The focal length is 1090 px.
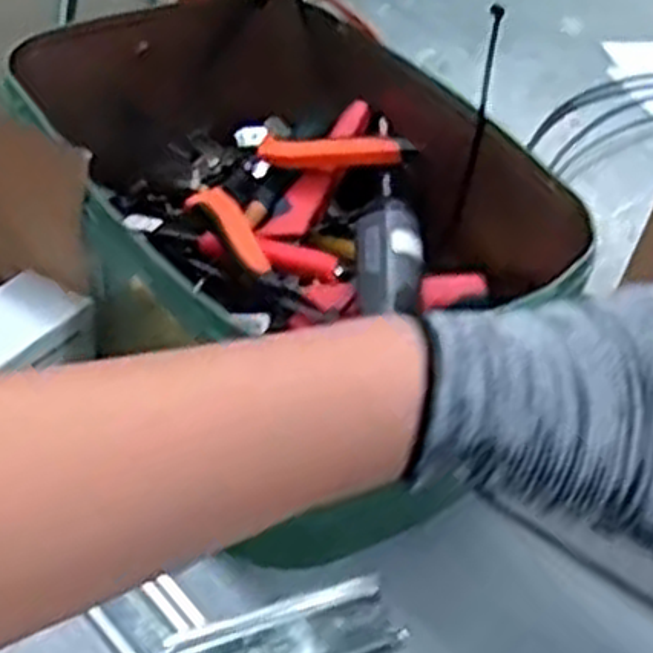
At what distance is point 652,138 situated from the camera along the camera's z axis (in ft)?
2.749

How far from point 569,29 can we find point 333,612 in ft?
2.118

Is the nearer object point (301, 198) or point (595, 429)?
point (595, 429)

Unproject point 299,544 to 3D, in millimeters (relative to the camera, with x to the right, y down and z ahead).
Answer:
(-13, 104, 524)

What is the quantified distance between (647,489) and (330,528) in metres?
0.242

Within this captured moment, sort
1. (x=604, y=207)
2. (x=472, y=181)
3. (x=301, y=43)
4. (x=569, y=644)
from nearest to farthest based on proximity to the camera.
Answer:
(x=569, y=644) < (x=472, y=181) < (x=301, y=43) < (x=604, y=207)

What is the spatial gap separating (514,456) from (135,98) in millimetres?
430

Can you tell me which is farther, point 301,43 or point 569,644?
point 301,43

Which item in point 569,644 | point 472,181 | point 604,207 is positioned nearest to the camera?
point 569,644

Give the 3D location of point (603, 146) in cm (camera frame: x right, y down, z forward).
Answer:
(21.4, -13.9, 82.8)

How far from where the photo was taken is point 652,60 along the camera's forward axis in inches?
37.82

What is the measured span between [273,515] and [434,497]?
257mm

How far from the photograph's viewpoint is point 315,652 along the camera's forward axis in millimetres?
483

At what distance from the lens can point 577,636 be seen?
52.7cm

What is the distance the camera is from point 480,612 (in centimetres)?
51.6

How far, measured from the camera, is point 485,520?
0.558 meters

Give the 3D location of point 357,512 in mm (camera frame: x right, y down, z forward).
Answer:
(16, 92, 544)

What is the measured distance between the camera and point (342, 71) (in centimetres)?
69.0

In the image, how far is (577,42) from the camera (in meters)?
0.947

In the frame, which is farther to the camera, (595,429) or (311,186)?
(311,186)

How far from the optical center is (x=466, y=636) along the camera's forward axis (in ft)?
1.651

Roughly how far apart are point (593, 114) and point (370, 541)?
465mm

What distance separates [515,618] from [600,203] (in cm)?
36.3
